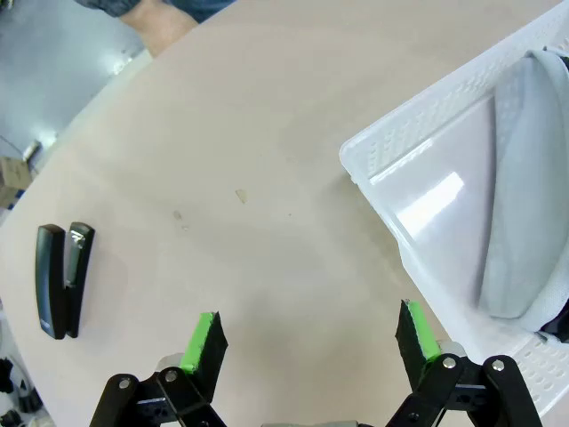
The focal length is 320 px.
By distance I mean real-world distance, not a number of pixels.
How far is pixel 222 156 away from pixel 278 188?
58 millimetres

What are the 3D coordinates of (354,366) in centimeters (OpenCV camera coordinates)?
(5.3, 11.4, 22.6)

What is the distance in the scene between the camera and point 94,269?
28.2cm

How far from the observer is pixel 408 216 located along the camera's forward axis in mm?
233

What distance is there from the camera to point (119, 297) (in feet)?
0.89

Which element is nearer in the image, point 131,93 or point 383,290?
point 383,290

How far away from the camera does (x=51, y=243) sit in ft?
0.76

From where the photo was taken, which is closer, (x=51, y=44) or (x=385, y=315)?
(x=385, y=315)

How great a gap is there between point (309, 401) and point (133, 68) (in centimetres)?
173.2

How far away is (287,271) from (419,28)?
255 millimetres

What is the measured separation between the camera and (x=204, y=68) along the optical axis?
0.29 m

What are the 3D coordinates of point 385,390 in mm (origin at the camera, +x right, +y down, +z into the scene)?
(78, 133, 218)

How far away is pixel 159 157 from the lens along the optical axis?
28.3 centimetres

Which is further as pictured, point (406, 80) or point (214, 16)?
point (214, 16)

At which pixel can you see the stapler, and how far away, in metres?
(62,281), 0.254 metres

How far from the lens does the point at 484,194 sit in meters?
0.22

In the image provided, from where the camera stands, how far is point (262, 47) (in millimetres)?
279

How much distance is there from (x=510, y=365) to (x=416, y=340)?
3.7 cm
